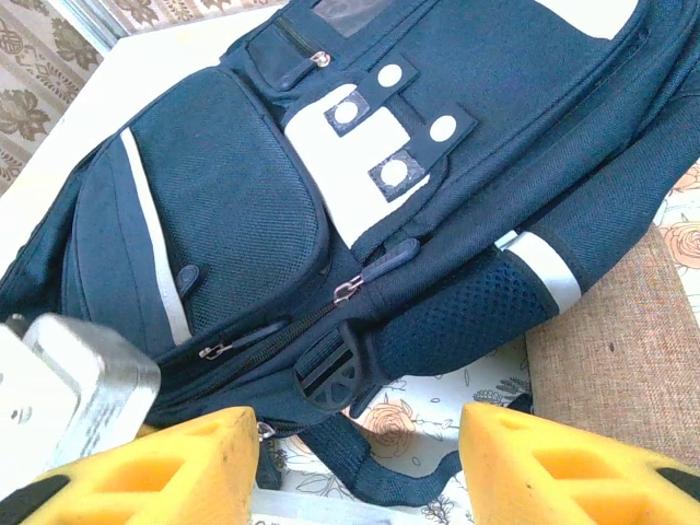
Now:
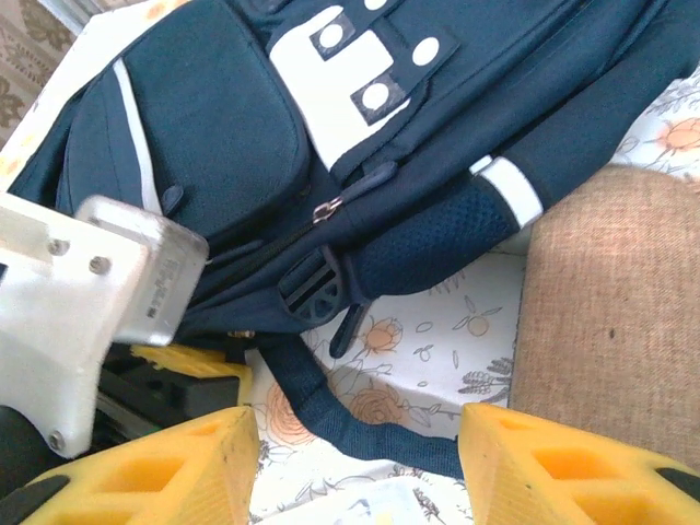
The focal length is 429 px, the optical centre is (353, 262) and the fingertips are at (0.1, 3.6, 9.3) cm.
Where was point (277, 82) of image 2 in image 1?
[292, 157]
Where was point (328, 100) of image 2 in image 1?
[346, 175]
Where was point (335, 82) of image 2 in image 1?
[352, 158]
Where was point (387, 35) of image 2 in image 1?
[402, 112]
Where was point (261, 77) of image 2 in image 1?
[275, 151]
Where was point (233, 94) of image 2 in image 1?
[247, 169]
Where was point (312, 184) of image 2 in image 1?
[333, 262]
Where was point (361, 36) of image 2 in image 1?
[375, 113]
